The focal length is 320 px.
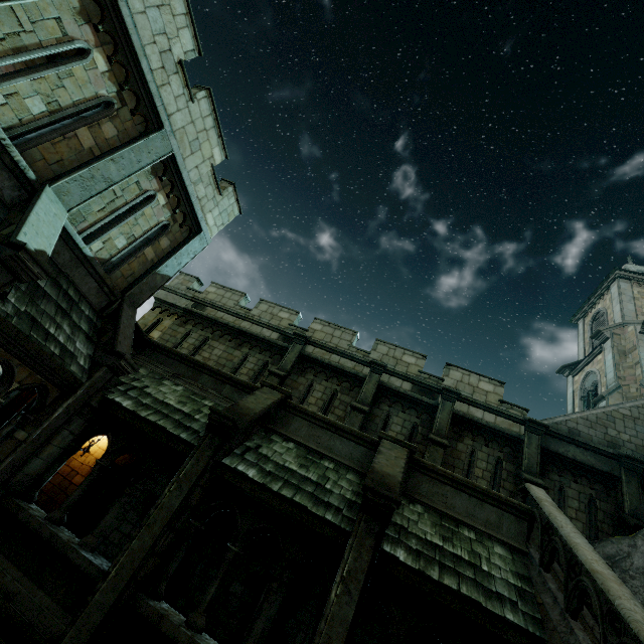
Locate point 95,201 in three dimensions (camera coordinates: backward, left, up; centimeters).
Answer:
(-781, 551, 292)

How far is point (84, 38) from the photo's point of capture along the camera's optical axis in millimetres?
6629

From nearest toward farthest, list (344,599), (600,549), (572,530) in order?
(344,599) < (572,530) < (600,549)

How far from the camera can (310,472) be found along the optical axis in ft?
23.7

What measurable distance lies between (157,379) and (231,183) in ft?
24.0

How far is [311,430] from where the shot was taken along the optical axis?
8.52 metres

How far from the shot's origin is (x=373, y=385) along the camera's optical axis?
12.5m

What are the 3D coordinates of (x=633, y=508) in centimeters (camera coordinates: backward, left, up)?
(-958, -926, -555)

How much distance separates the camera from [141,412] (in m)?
7.50

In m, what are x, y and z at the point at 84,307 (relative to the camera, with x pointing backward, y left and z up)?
(-7.97, 5.89, 0.36)

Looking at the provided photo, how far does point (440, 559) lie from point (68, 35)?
12.3 metres

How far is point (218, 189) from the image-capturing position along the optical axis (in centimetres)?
1111

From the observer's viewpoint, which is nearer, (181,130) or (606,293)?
(181,130)

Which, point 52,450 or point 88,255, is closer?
point 52,450

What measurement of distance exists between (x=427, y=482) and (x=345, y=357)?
6.39 m

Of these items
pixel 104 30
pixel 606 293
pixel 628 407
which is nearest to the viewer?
pixel 104 30

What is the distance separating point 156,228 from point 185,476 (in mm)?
6999

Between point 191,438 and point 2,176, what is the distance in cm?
630

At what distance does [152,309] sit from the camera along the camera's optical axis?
1591 cm

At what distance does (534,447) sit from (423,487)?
19.0ft

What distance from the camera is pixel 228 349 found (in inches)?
560

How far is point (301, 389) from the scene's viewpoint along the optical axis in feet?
42.1

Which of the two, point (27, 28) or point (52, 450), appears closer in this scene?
point (27, 28)
